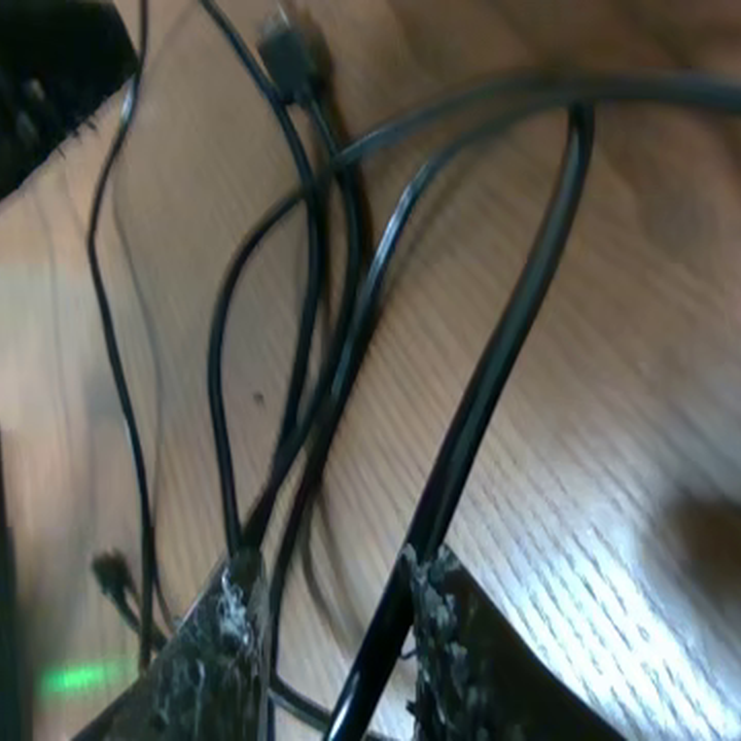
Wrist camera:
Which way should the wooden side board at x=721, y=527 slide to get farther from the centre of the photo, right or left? right
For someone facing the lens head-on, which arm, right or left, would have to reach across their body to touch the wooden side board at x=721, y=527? right
